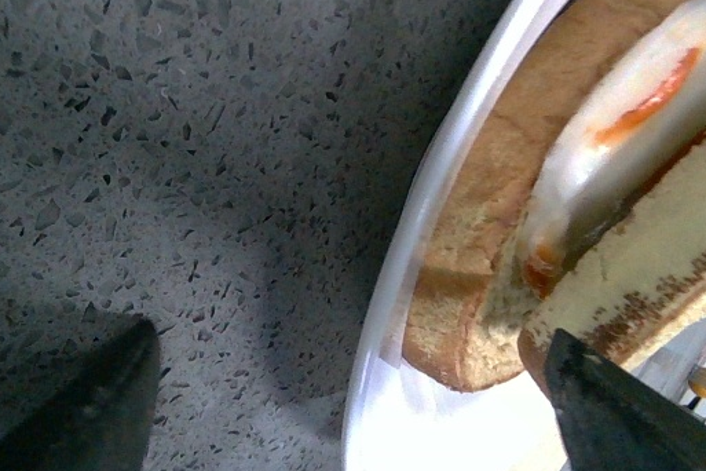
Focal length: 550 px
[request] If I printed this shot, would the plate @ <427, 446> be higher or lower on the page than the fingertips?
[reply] lower
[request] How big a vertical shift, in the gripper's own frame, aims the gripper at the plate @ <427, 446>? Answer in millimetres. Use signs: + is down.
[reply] +65
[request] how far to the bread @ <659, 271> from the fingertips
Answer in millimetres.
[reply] 57
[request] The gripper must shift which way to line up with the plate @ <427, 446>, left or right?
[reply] right
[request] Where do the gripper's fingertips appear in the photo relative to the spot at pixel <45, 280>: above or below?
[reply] below
